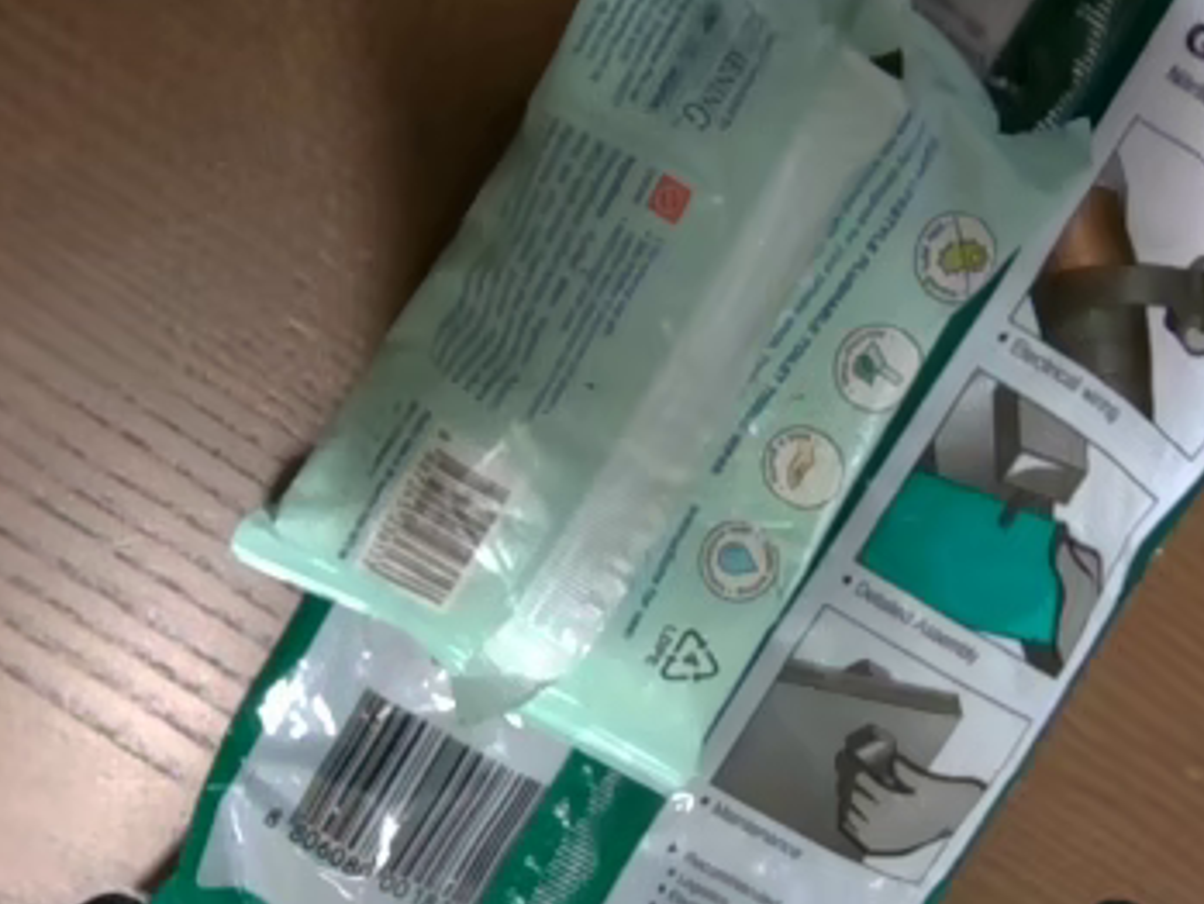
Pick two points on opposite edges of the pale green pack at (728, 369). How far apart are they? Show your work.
True size: about 6.9 cm
Edge pixels: (475, 208), (868, 458)
Size in pixels = sqrt((868 - 475)^2 + (458 - 208)^2) = 466 px
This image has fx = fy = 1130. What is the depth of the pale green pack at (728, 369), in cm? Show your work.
Distance from the camera = focal length * true size / size in pixels = 1130 * 6.9 / 466 = 16.7 cm
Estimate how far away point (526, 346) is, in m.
0.160
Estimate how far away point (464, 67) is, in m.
0.180
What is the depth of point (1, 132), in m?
0.173
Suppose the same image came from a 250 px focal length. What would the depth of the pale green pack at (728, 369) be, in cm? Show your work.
Distance from the camera = focal length * true size / size in pixels = 250 * 6.9 / 466 = 3.7 cm
